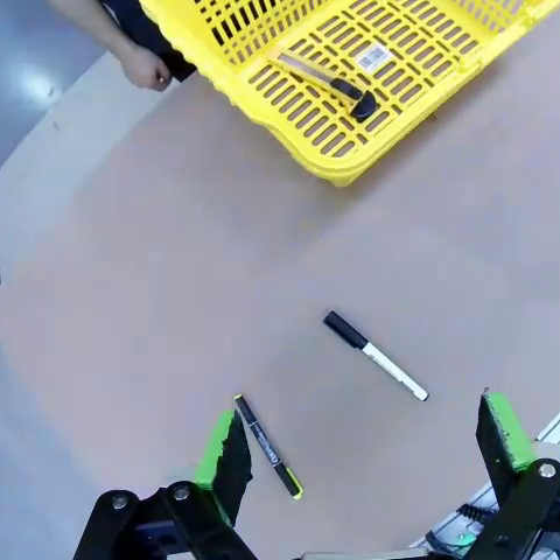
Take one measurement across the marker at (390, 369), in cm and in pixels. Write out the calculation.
Real span ≈ 14.0 cm
Edge pixels: (326, 315), (426, 399)
Span in pixels = √((426 − 326)² + (399 − 315)²) = 131 px
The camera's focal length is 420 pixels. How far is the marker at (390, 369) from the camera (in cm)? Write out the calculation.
Depth = focal length × real span ÷ span in pixels = 420 × 14.0 ÷ 131 = 44.9 cm
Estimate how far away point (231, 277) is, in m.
0.445
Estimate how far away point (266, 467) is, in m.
0.437
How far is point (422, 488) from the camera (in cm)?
43.1
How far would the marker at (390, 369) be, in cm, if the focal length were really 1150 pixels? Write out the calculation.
Depth = focal length × real span ÷ span in pixels = 1150 × 14.0 ÷ 131 = 122.9 cm
